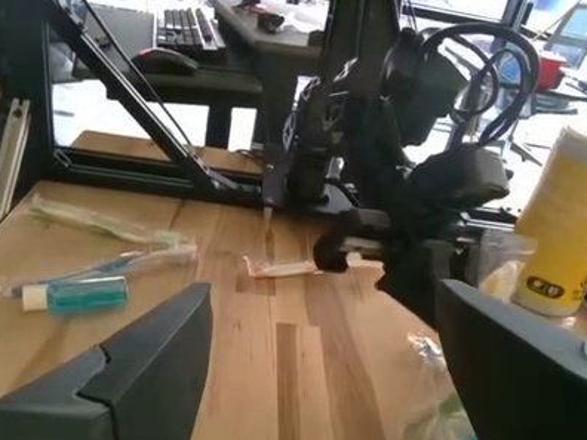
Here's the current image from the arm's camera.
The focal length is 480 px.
Operator: Estimate the camera's range to the spot at pixel 116,92. Answer in centimetres. Use a full sentence.
Robot: From the viewpoint of this photo, the spot at pixel 116,92 is 58.2 cm away.
Operator: Say the depth of the spot at pixel 556,5. Answer in centimetres. Use a full sentence.
Robot: The camera depth at the spot at pixel 556,5 is 317.4 cm.
Operator: What's the depth to the spot at pixel 583,316? Answer in centimetres. Use a full sentence.
Robot: Measured from the camera, the spot at pixel 583,316 is 58.3 cm away.
Operator: How far away from the viewer does the spot at pixel 455,70 sit? Answer in centimetres. Use a full sentence.
Robot: The estimated depth of the spot at pixel 455,70 from the camera is 37.9 cm.
Operator: How far away from the viewer does the spot at pixel 307,372 sit? Answer in centimetres. Use a full sentence.
Robot: The distance between the lens and the spot at pixel 307,372 is 43.2 cm.
